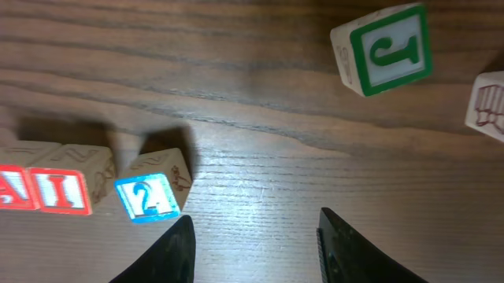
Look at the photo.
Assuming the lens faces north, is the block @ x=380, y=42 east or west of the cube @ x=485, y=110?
west
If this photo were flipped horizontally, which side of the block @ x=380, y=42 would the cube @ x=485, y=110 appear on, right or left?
left
